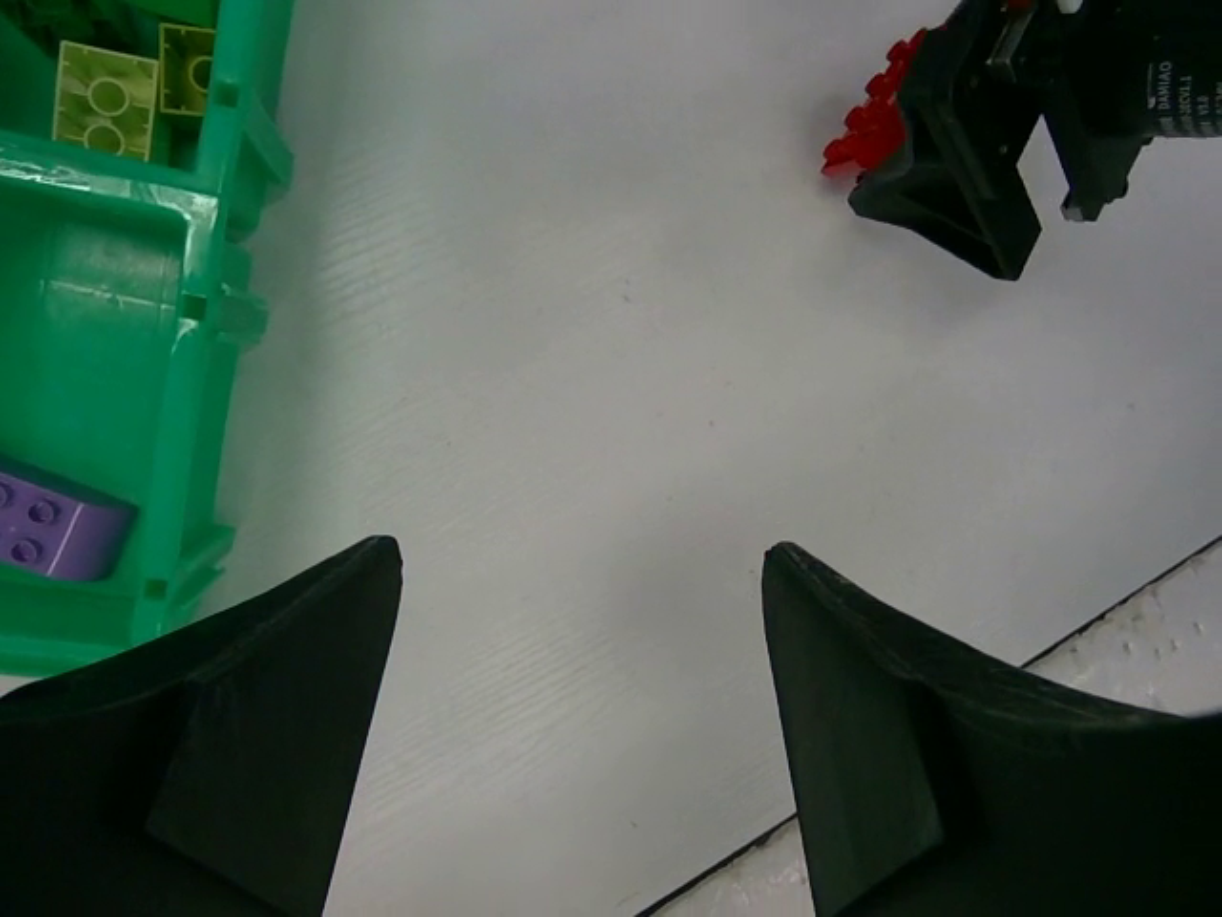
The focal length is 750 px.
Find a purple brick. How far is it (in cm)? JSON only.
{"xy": [58, 526], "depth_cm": 27.3}
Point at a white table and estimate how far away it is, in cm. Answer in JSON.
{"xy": [575, 344], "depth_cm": 32.9}
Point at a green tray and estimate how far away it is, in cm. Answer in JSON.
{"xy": [220, 325], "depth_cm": 23.3}
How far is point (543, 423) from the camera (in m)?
0.329
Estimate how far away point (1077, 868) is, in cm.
5.4
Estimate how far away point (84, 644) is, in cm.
25.9
